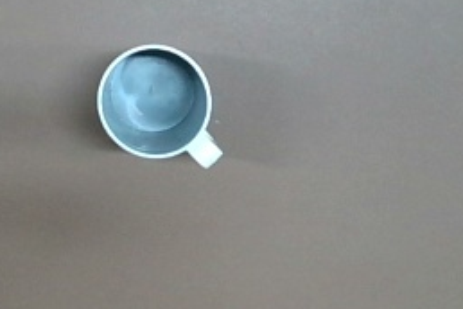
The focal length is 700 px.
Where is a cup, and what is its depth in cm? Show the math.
Pixel: (153, 101)
Edges: (99, 92), (211, 111)
Apparent size = √((211 − 99)² + (111 − 92)²) = 114 px
Real size ≈ 9.3 cm
Depth = focal length × real size ÷ apparent size = 700 × 9.3 ÷ 114 = 57.1 cm
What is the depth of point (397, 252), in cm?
61.0
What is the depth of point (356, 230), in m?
0.61
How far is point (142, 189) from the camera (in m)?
0.61
